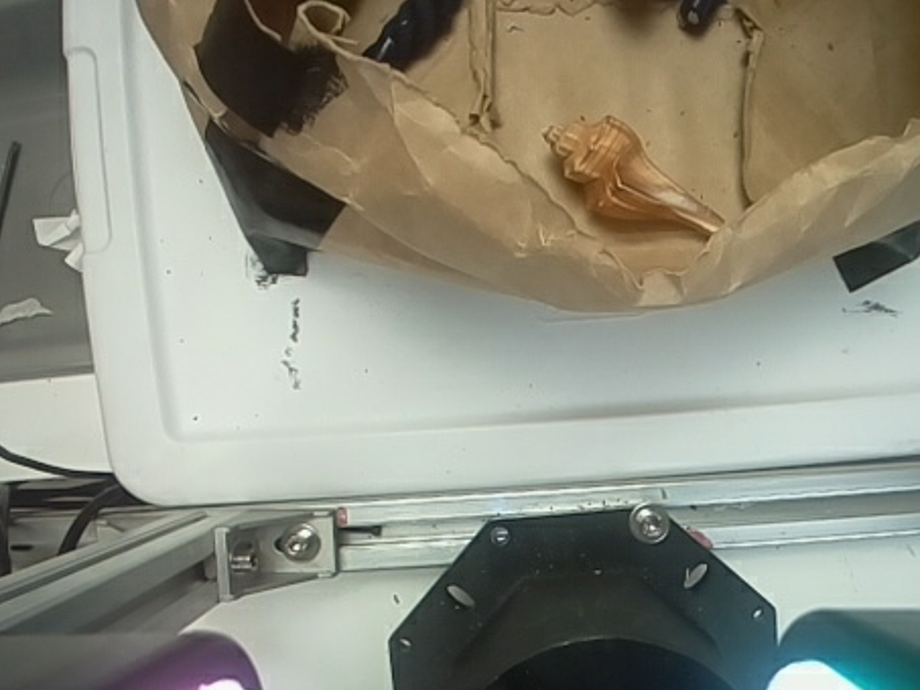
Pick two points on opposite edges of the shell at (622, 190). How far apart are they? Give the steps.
Real size: about 2.8 cm
Opposite edges: (598, 215), (651, 162)
Size in pixels = sqrt((651 - 598)^2 + (215 - 162)^2) = 75 px
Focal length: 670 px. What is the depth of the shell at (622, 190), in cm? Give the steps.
Distance from the camera = focal length * real size / size in pixels = 670 * 2.8 / 75 = 25.0 cm
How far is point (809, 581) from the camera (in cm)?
28.4
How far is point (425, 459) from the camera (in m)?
0.284
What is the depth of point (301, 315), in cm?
27.9
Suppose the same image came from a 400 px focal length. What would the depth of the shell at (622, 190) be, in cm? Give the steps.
Distance from the camera = focal length * real size / size in pixels = 400 * 2.8 / 75 = 14.9 cm
